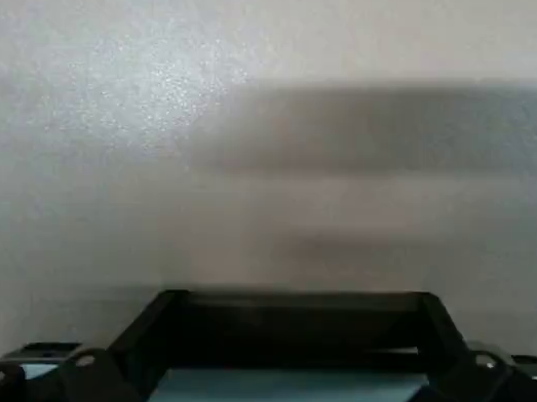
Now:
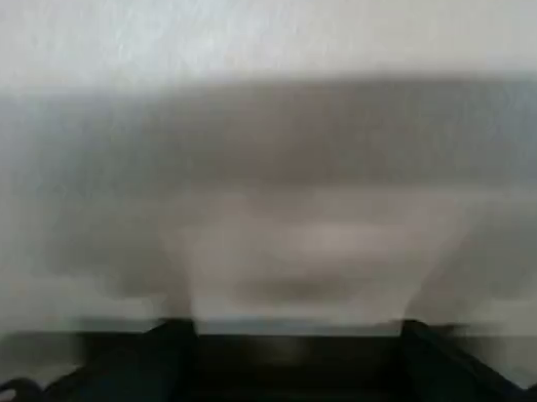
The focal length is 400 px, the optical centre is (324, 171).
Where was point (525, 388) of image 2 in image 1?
on the gripper
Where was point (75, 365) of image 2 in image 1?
on the gripper
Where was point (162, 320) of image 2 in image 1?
on the gripper
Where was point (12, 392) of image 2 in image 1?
on the gripper
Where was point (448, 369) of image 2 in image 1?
on the gripper
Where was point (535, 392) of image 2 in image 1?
on the gripper
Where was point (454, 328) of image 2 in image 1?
on the gripper
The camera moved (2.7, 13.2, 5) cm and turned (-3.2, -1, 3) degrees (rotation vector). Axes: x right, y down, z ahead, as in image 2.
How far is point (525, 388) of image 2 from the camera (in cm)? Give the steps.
In image 1: it moves with the camera, so can't triangulate
Depth ~ 9.3 cm
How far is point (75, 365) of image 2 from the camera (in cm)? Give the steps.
In image 1: it moves with the camera, so can't triangulate
Depth ~ 9.4 cm
